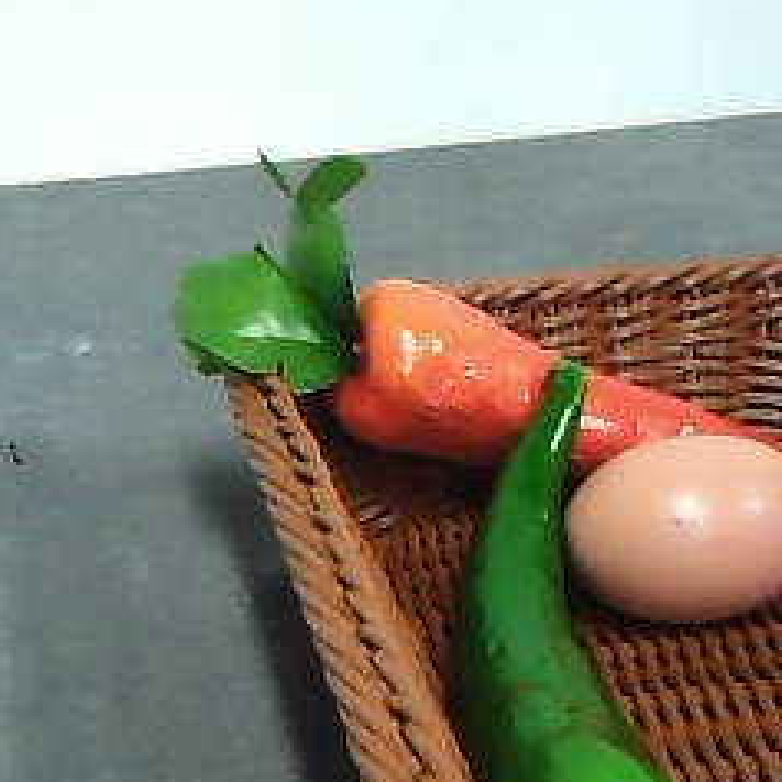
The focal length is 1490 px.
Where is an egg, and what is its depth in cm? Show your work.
Position in the image: (697, 526)
Opposite edges: (694, 437), (694, 621)
Apparent span = 621 - 437 = 184 px
Physical span: about 4.3 cm
Depth = focal length * physical span / apparent span = 1490 * 4.3 / 184 = 34.8 cm
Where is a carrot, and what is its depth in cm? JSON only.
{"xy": [447, 381], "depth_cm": 36.8}
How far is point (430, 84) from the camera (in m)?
0.75
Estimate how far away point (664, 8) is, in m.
0.75
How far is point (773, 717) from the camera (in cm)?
33.4
